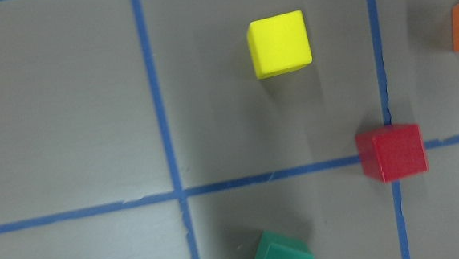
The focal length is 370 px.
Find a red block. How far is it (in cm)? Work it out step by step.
Position in the image: (391, 150)
Edge pixels: (361, 160), (423, 145)
Span in the image = sqrt((423 - 361)**2 + (160 - 145)**2) = 64 px
True span ~ 6.3 cm
Depth = focal length * true span / span in the image = 370 * 6.3 / 64 = 36.4 cm
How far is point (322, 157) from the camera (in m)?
0.41
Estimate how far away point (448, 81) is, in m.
0.41
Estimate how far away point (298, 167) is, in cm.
41.5
